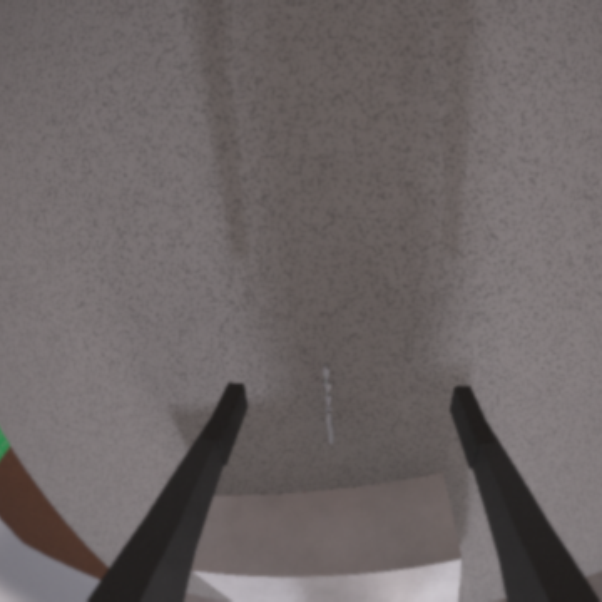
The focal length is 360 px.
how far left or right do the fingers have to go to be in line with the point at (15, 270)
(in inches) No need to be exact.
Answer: It comes to 7 in left.
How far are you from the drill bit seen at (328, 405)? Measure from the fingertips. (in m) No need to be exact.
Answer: roughly 0.04 m
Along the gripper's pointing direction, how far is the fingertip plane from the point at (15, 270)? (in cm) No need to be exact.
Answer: Approximately 3 cm.
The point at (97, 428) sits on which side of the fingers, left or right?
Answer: It's left for the point at (97, 428).
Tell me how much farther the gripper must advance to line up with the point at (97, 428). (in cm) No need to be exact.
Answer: Something like 4 cm.
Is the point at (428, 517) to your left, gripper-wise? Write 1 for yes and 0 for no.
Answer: 0
